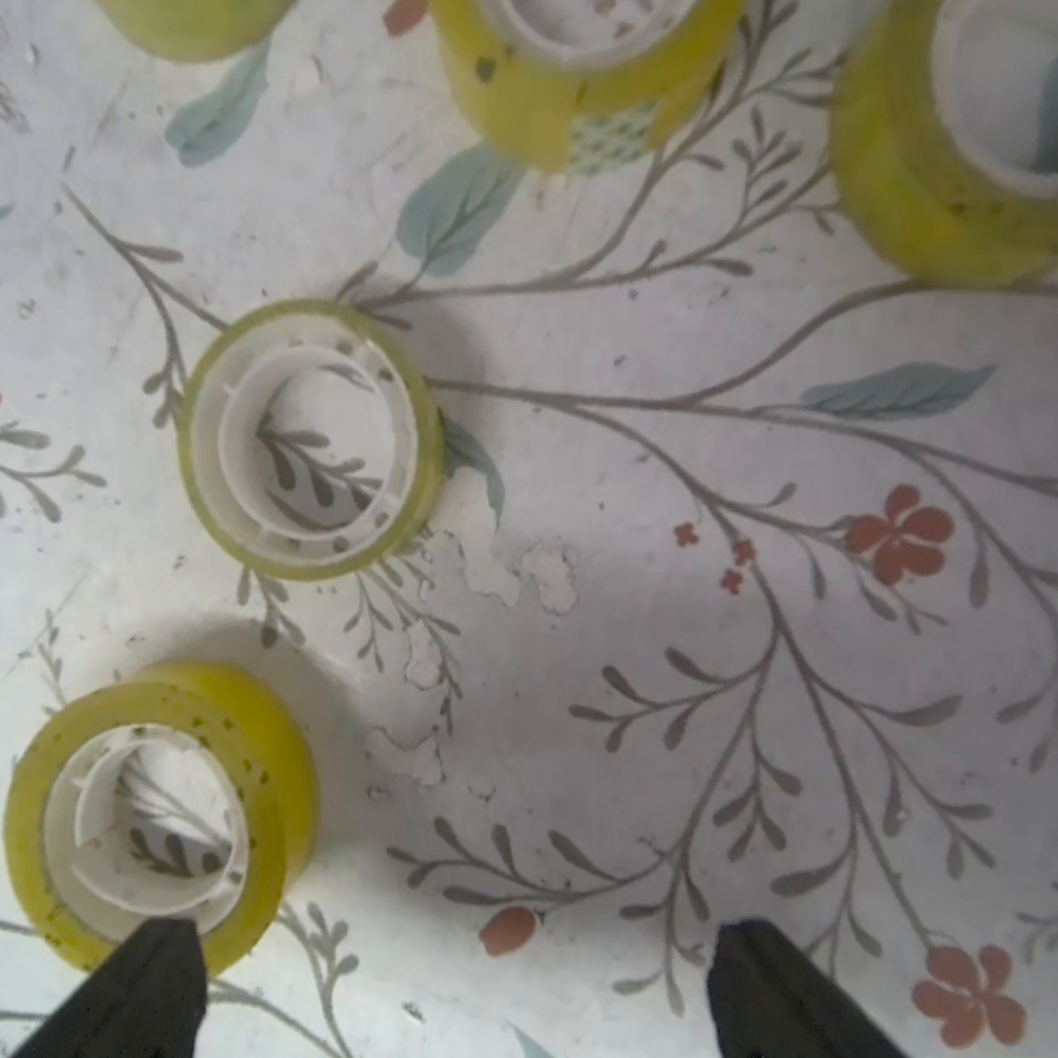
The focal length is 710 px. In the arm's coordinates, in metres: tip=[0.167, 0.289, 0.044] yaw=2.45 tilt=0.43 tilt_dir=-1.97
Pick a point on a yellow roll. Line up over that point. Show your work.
Yellow roll: at (192, 713)
Where the gripper would land: (481, 856)
Error right in the picture ≈ -0.044 m
Error up in the picture ≈ 0.027 m
Picture right, in the arm's axes = (cos(yaw), sin(yaw)) = (cos(2.45), sin(2.45)) = (-0.770, 0.638)
Picture up, in the arm's axes = (-sin(yaw), cos(yaw)) = (-0.638, -0.770)
Move = error right * picture right + error up * picture up = -0.044 * (-0.770, 0.638) + 0.027 * (-0.638, -0.770) = (0.017, -0.049) m
Goal = tip + move = (0.167, 0.289) + (0.017, -0.049) = (0.184, 0.240) m
Distance to move = sqrt(0.017^2 + (-0.049)^2) = 0.052 m
Lined up already (within 0.02 m)? 0.052 >= 0.02, so no
